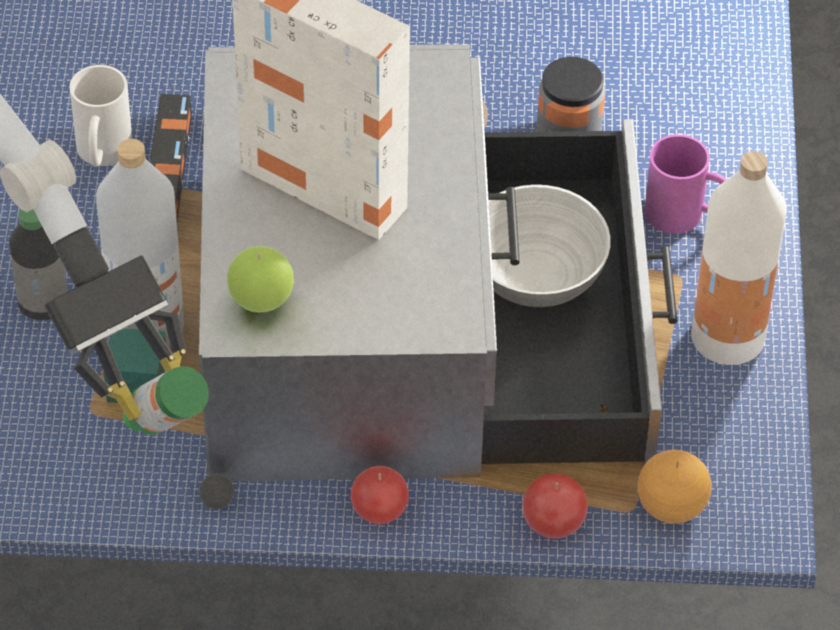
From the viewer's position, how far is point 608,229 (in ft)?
12.006

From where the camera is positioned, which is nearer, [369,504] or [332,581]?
[369,504]

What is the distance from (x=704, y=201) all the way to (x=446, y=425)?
539 millimetres

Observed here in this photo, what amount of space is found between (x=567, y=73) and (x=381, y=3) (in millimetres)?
344

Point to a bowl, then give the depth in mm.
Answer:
(548, 246), 3632 mm

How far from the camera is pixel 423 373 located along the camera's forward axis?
10.769 ft

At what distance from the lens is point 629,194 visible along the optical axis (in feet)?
11.716

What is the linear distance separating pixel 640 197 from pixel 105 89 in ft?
2.212

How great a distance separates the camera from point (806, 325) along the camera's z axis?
467.0cm

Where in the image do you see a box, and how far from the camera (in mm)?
[325, 106], 3240 mm

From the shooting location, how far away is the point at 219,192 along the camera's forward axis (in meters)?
3.398

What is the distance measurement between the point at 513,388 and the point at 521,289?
147 millimetres

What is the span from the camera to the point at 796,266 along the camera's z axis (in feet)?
11.945

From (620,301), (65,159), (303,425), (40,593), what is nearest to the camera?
(65,159)

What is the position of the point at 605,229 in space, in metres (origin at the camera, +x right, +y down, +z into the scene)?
(0.220, -0.101, 3.568)

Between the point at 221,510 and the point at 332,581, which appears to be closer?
the point at 221,510

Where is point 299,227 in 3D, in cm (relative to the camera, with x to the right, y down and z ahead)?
(-13.5, -9.7, 336.6)

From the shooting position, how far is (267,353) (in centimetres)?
325.3

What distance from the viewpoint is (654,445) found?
11.214 feet
